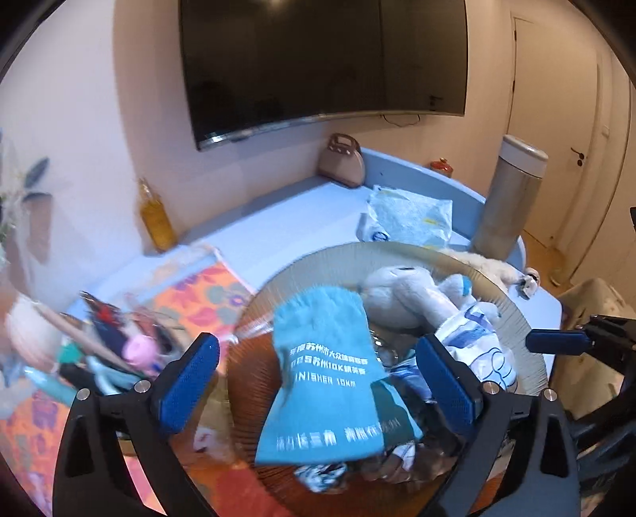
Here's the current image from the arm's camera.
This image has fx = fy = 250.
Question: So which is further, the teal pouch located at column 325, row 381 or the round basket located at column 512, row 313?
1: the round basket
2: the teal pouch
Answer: 1

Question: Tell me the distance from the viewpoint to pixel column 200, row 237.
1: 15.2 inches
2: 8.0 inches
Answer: 1

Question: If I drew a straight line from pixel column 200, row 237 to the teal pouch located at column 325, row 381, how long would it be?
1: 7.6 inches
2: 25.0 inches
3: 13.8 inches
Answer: 3

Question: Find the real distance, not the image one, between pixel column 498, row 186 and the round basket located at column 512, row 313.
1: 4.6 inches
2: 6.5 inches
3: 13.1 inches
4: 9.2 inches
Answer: 2

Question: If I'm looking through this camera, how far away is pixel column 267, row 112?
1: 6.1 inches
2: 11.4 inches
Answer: 2

